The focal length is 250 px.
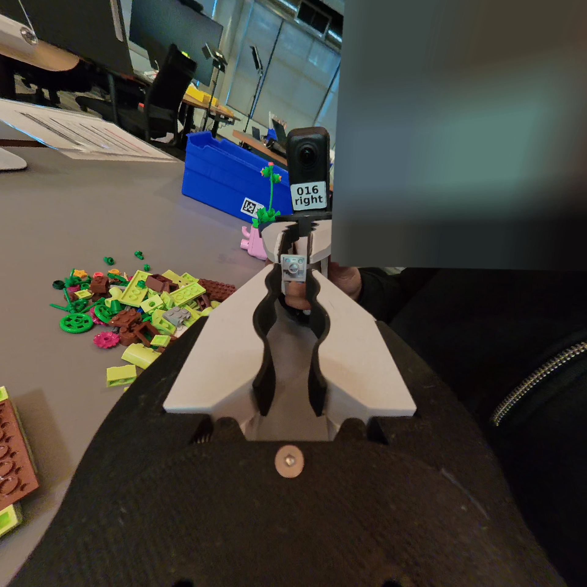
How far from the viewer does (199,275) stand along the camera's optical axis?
30.1cm

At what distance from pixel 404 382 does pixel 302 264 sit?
9.0cm

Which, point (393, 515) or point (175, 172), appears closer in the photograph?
point (393, 515)

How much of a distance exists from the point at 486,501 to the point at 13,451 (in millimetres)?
178

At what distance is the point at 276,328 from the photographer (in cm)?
29.1

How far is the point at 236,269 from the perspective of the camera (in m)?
0.353

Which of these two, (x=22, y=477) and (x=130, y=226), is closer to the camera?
(x=22, y=477)

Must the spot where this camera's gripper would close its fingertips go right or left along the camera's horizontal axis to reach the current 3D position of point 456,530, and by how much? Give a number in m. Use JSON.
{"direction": "right", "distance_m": 0.028}

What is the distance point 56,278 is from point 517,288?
383mm

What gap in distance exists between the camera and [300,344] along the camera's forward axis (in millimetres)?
287

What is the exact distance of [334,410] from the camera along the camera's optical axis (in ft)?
0.231

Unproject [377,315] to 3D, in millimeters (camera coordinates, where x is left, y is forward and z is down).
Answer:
(-118, 346, 32)

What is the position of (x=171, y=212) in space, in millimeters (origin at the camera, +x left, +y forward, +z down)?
(197, 398, -131)

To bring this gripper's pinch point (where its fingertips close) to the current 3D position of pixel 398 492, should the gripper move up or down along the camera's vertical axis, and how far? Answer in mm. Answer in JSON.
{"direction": "down", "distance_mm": 52}

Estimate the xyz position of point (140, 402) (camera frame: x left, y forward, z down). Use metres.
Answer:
(0.040, 0.065, 0.029)

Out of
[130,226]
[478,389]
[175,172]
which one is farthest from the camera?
[175,172]

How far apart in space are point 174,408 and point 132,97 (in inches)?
118.27

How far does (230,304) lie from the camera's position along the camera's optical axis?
0.101 meters

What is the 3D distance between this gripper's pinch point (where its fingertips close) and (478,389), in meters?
0.171

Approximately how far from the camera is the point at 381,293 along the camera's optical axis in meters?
0.347

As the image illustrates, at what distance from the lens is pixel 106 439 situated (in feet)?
0.188

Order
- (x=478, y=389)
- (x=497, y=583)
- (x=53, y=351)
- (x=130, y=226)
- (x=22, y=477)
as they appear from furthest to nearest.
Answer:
(x=130, y=226), (x=478, y=389), (x=53, y=351), (x=22, y=477), (x=497, y=583)

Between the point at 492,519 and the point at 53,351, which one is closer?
the point at 492,519

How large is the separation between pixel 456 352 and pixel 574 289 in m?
0.089

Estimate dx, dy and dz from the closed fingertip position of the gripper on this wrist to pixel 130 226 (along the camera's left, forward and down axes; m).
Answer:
(0.209, 0.164, -0.072)

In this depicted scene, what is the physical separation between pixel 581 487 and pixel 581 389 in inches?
1.90

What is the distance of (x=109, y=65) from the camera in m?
0.315
